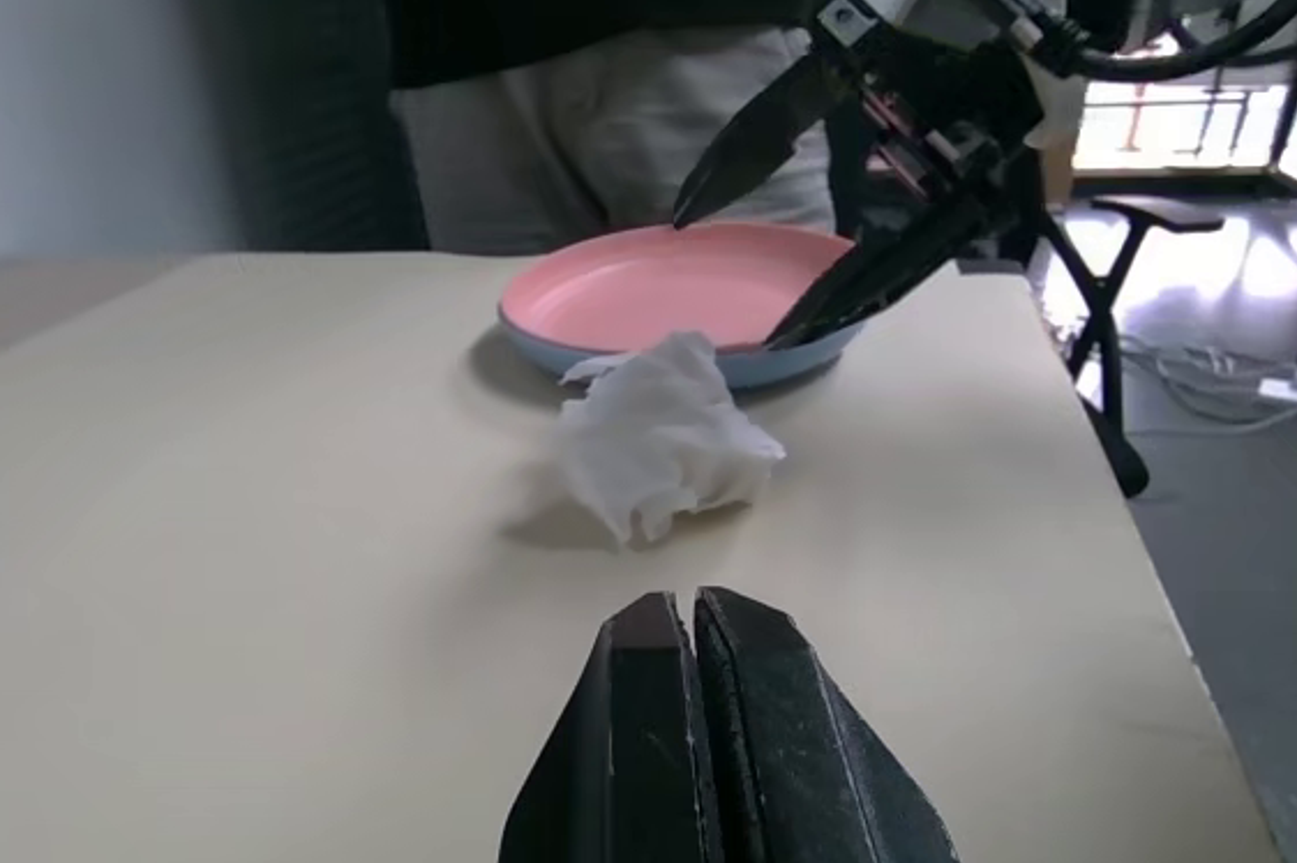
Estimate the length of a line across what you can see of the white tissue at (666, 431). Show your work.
Actual size ≈ 6.6 cm
Opposite edges: (562, 474), (735, 403)
Size in the image = √((735 − 562)² + (474 − 403)²) = 187 px
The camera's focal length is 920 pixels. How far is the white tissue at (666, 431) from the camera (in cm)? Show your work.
Depth = focal length × actual size / size in the image = 920 × 6.6 / 187 = 32.5 cm
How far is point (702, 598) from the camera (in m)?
0.089
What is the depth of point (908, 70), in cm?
29.2
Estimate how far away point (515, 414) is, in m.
0.408
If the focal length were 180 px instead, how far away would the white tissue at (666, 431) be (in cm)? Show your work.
Depth = focal length × actual size / size in the image = 180 × 6.6 / 187 = 6.4 cm
